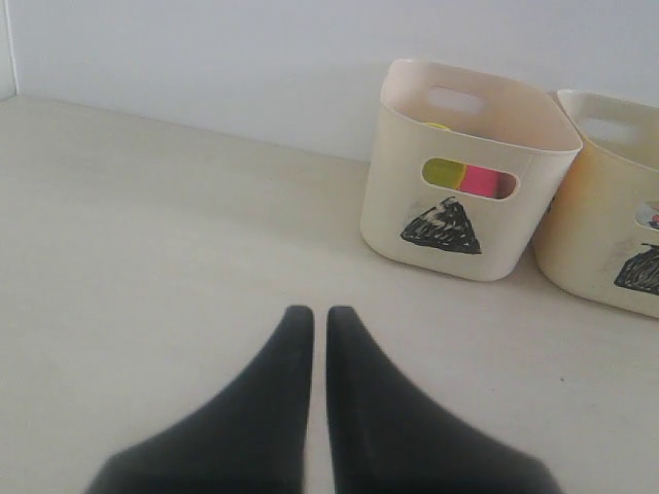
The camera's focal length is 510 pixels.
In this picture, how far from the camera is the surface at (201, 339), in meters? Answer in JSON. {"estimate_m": 0.368}
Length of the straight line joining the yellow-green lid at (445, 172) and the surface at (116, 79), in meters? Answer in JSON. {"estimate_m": 0.455}
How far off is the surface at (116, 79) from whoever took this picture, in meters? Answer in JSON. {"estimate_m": 0.661}
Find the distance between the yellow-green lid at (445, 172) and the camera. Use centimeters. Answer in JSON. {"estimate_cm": 44.7}
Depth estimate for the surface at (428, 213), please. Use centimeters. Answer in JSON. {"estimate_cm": 44.9}
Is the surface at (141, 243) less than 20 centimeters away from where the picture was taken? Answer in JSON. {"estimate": false}
